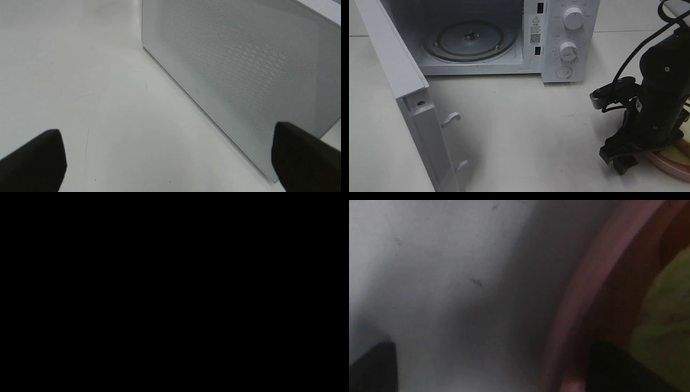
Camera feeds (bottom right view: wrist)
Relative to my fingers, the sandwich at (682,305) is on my right.
